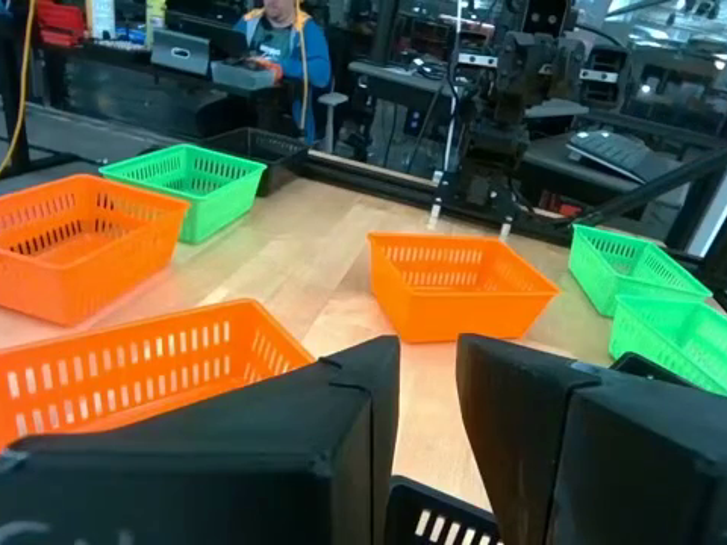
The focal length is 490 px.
Ranking the surface at (84, 146) and the surface at (574, 200) by depth, the farther comes out as the surface at (84, 146).
A string stretched from the surface at (433, 500) to the surface at (81, 196) would measure 52 centimeters.
The distance from the camera to the surface at (153, 382) is 35 centimeters.
A string stretched from the surface at (84, 146) to the surface at (574, 200) would measure 271 centimeters.
From the lens, the surface at (137, 218) is about 56 centimeters away.
For the surface at (433, 500) versus the surface at (187, 376), closer to the camera is the surface at (433, 500).
Along the camera's viewing axis, the surface at (81, 196) is 56 centimeters out.
